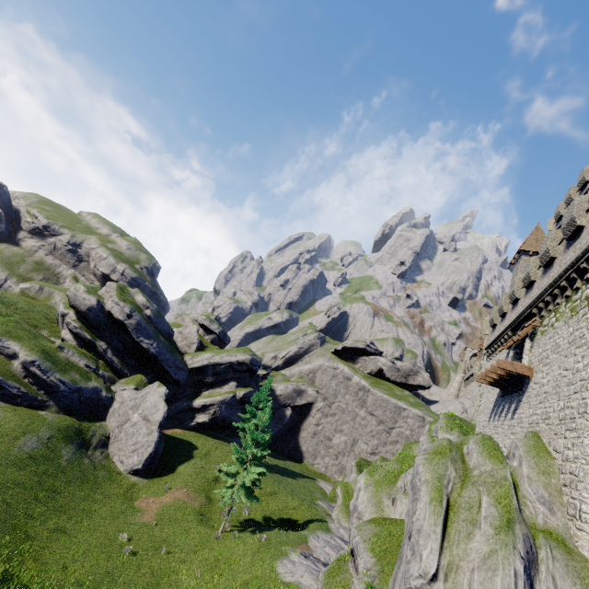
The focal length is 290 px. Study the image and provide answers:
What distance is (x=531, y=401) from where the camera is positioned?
16.4m

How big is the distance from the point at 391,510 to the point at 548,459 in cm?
1241

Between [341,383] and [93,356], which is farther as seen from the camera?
[341,383]

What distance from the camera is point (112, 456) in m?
31.2

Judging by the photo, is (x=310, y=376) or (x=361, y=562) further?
(x=310, y=376)

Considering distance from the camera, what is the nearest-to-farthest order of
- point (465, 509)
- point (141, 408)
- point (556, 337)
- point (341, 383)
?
point (465, 509), point (556, 337), point (141, 408), point (341, 383)

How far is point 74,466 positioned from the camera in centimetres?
2666

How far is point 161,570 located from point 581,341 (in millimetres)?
28384

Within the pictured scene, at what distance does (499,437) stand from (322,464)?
33.9m

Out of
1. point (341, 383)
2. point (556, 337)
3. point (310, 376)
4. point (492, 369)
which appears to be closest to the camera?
point (556, 337)

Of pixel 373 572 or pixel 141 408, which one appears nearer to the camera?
pixel 373 572

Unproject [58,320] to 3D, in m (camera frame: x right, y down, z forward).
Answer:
(-30.58, 3.40, 38.16)

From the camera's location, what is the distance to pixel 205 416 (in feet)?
136

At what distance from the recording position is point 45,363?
30.8 metres

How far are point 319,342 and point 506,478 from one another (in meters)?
60.7

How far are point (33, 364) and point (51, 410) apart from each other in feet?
16.4

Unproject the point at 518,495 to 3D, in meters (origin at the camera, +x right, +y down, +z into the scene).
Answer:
(8.85, 7.94, 11.62)

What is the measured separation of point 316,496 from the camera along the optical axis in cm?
3631

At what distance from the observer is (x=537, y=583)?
8.66 m

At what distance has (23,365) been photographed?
29.8 meters

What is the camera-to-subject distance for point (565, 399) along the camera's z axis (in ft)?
42.2

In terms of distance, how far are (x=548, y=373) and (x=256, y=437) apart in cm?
2158

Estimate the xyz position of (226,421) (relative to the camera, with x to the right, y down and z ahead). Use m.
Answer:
(-10.03, 18.77, 43.69)
